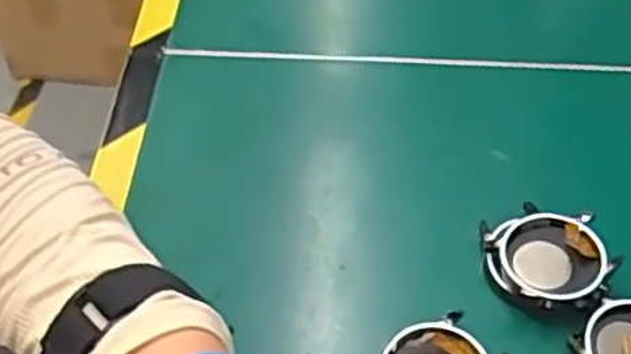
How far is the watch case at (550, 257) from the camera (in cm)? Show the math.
Opposite edges: (482, 258), (620, 258)
True size ≈ 5.9 cm
Apparent size = 620 − 482 = 138 px
Focal length ≈ 810 px
Depth = focal length × true size / apparent size = 810 × 5.9 / 138 = 34.6 cm
